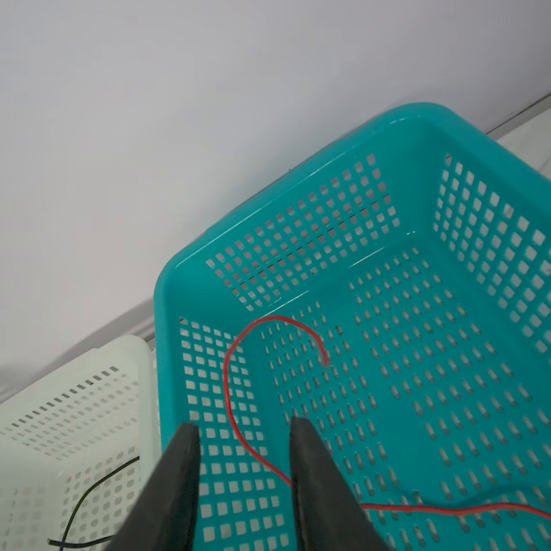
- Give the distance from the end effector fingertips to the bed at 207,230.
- no bed visible
